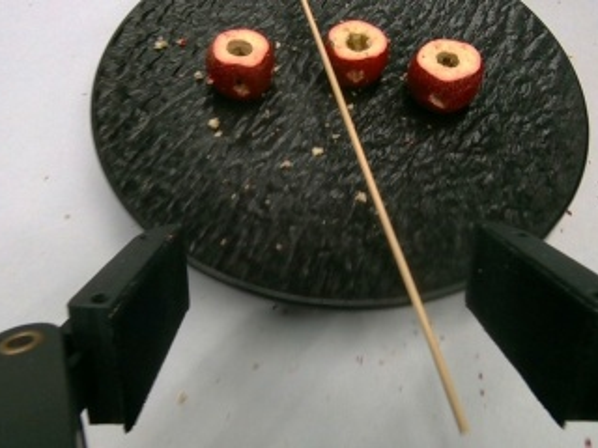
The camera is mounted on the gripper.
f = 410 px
[request] So which is further, the black plate @ 170,168 or the surface at 501,42?
[reply] surface at 501,42
[request] Which of the surface at 234,98 and the surface at 219,195 is the camera farther from?
[reply] surface at 234,98
[request] Is the surface at 118,400 set back farther from the camera than the skewer @ 380,206? (yes/no)
[reply] no
[request] Please tell me the depth of the surface at 135,142 as seen from the camera. Give it in cm. Leave out the unit.
[reply] 16.0
[request] please estimate depth for the surface at 105,144
Give it in cm. Leave out the unit.
[reply] 15.5
[request] Depth of the surface at 331,338 from the viewer in cm? Leave out the unit.
[reply] 14.7
